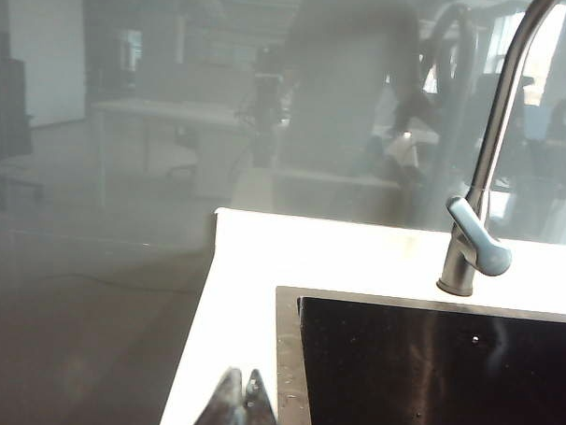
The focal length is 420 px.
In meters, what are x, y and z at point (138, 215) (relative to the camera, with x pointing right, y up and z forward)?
(-0.206, -0.004, 0.607)

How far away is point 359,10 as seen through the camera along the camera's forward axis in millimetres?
539

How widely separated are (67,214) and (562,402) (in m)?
0.706

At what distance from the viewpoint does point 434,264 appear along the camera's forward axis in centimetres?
61.3

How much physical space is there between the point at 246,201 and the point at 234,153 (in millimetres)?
71

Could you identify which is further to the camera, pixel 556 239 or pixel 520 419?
pixel 556 239

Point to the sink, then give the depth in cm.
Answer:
(426, 363), 51.5 cm

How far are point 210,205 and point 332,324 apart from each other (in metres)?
0.243

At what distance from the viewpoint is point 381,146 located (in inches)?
23.42

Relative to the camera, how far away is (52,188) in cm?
59.0

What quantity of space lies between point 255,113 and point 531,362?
471mm

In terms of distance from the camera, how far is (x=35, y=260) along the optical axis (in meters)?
0.620

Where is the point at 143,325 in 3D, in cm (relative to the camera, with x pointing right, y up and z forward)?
(-21.6, -17.5, 66.0)

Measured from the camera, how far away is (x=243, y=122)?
1.891 feet

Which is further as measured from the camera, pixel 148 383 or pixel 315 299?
pixel 148 383

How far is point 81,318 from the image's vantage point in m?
0.651

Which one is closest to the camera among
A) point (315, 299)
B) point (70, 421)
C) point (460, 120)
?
point (315, 299)

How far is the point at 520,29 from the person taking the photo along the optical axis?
1.525 ft
